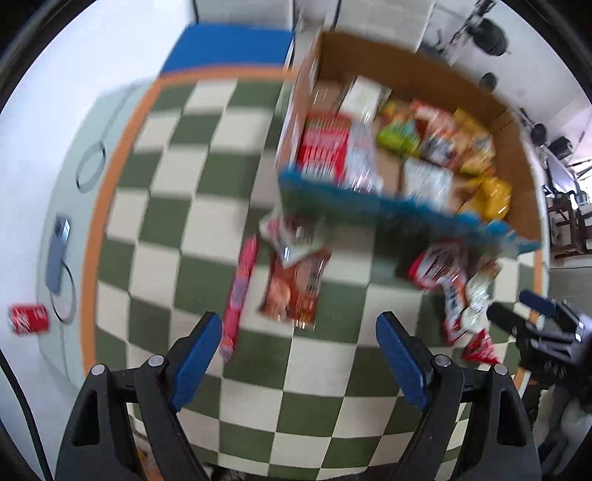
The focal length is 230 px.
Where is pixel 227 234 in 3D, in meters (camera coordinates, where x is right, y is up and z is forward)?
(-0.087, 0.019, 0.268)

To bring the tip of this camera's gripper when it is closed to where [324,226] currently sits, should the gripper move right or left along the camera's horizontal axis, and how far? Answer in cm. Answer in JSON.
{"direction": "right", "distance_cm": 3.1}

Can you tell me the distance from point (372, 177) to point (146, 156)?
1.112ft

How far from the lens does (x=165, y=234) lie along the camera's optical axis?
0.871 ft

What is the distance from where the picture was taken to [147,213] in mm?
268

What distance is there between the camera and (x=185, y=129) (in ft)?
0.94

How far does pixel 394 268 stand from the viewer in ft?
0.89

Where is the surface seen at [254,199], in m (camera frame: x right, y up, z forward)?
(-0.056, 0.063, 0.275)

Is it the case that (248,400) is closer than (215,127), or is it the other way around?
(248,400)

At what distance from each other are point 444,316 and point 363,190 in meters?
0.23

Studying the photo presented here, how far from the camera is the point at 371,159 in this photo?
10.22 inches

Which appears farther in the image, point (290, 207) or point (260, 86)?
point (260, 86)

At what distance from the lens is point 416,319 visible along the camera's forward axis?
26.2 cm

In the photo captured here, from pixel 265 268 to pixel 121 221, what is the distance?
0.788 ft

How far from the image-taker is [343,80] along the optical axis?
282mm

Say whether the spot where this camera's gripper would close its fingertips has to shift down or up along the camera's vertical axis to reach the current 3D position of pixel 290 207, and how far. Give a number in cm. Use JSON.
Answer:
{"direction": "up", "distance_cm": 8.1}

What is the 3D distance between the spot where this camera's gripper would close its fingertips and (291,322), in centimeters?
13.4

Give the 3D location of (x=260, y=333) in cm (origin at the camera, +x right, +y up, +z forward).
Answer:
(-4.5, -10.0, 25.6)

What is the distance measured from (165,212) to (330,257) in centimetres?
22.9

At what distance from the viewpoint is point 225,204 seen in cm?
27.3

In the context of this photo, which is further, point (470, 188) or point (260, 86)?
point (260, 86)

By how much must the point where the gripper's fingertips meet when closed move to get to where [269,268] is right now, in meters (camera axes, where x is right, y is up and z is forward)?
(-0.033, 0.014, 0.135)

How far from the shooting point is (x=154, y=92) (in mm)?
295

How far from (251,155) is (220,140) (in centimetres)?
5.7

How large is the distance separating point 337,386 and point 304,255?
173 mm
